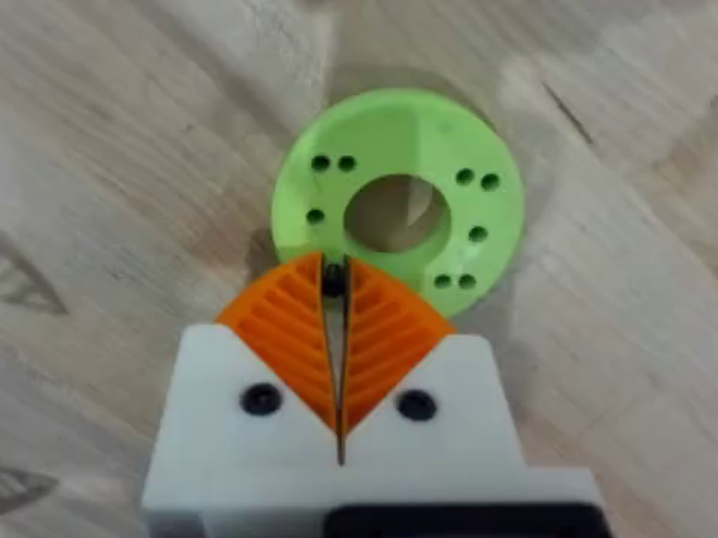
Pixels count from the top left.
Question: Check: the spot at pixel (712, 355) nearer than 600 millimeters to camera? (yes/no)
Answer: yes

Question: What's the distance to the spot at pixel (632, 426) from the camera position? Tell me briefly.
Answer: Close to 260 millimeters.

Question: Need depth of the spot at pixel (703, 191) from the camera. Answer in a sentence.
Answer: The depth is 215 millimeters.

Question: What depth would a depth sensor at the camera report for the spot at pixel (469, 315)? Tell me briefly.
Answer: About 233 millimeters.

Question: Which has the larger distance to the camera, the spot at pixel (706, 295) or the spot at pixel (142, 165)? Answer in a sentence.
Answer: The spot at pixel (706, 295) is further away.

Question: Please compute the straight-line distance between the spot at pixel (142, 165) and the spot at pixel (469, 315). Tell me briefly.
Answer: Estimated: 142 millimeters.

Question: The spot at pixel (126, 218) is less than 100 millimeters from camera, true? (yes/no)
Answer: no

